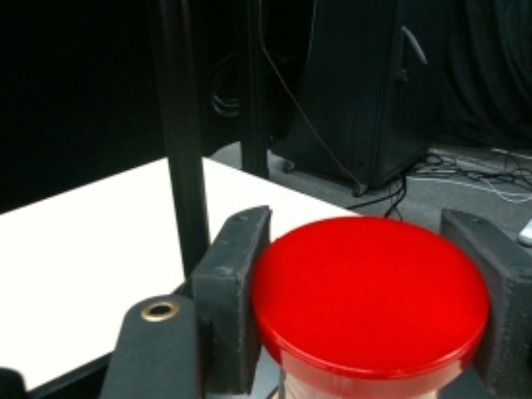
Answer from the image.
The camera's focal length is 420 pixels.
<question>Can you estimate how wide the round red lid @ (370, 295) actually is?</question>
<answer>4.1 centimeters</answer>
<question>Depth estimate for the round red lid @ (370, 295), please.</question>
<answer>7.6 centimeters</answer>
